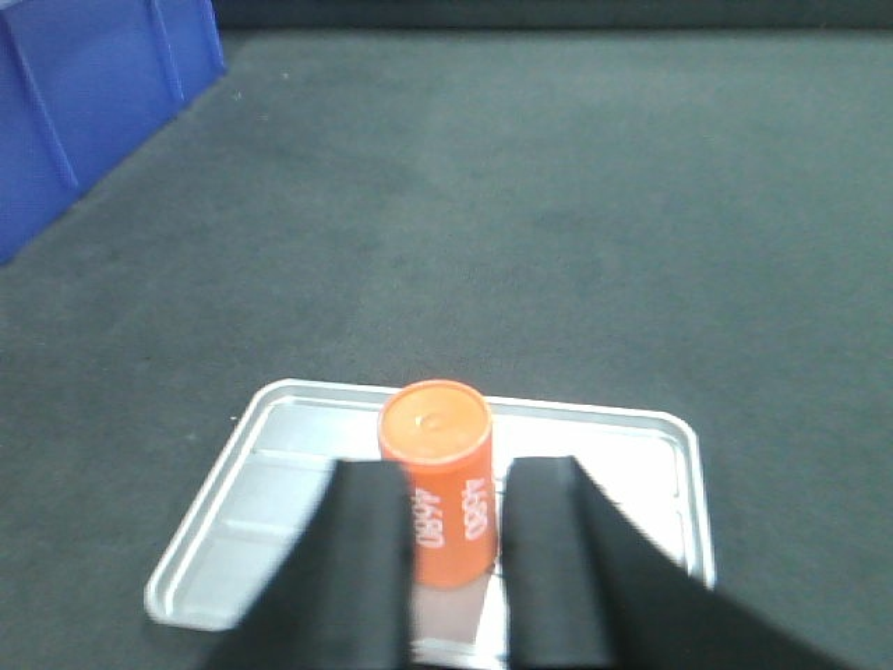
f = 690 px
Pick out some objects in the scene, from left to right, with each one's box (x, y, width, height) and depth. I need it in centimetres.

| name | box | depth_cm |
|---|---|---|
| blue plastic bin | [0, 0, 225, 262] | 58.3 |
| silver metal tray | [145, 380, 571, 290] | 34.1 |

